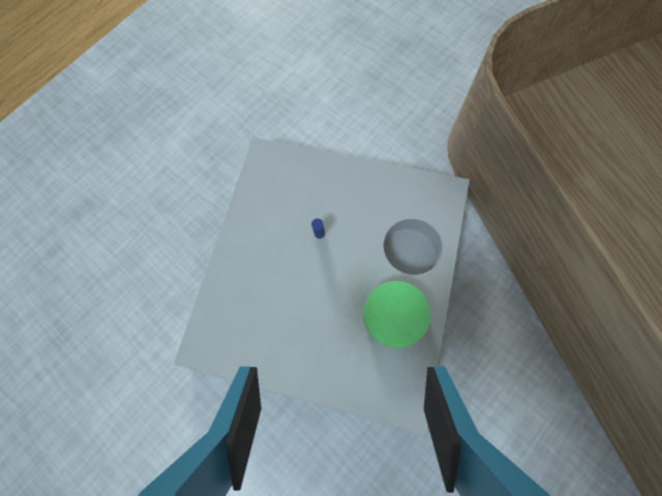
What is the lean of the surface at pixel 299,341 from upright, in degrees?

90 degrees

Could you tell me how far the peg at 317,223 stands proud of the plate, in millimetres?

20 millimeters

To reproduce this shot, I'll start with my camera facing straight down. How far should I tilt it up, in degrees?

16 degrees

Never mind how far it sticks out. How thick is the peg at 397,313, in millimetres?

41 millimeters

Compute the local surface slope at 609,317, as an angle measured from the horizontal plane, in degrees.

90 degrees

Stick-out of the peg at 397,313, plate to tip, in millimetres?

15 millimeters

